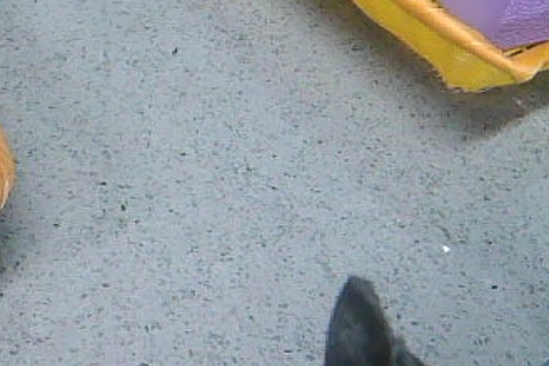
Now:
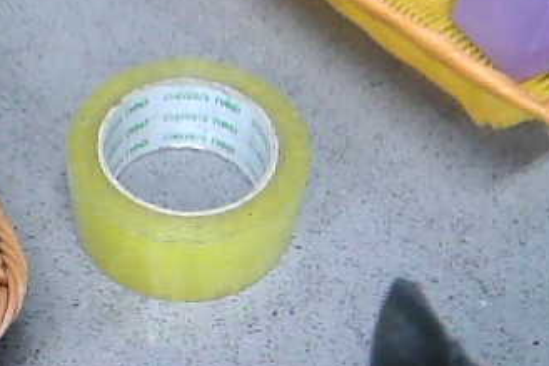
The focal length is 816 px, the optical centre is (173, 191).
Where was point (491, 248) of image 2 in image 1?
[457, 200]
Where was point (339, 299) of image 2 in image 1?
[310, 237]
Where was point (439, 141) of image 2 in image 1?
[414, 102]
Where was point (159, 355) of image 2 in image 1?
[134, 274]
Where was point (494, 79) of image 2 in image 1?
[465, 33]
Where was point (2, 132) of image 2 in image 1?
out of view
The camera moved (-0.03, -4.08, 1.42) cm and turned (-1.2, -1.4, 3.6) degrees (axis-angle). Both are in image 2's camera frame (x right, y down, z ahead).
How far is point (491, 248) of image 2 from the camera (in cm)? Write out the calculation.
Match in image 1: (457, 200)
Lens distortion: small
Corrected for the turn = (457, 200) rotated by (1.2, 1.4, -3.6) degrees = (479, 164)
Parallax in y = 164 - 248 = -84 px
Pixels from centre = 164 - 191 = -27 px
Depth = (focal length · move down - pixels from centre · move ahead) / parallax = (816 · (-4.08) - (-27) · 1.42) / (-84) = (-3329.28 - (-38.34)) / (-84) = -3290.94 / (-84) = 39.2 cm
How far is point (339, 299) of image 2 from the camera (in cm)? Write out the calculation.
Match in image 1: (310, 237)
Lens distortion: small
Corrected for the turn = (310, 237) rotated by (1.2, 1.4, -3.6) degrees = (333, 211)
Parallax in y = 211 - 299 = -88 px
Pixels from centre = 211 - 191 = 20 px
Depth = (focal length · move down - pixels from centre · move ahead) / parallax = (816 · (-4.08) - 20 · 1.42) / (-88) = (-3329.28 - 28.4) / (-88) = -3357.68 / (-88) = 38.2 cm
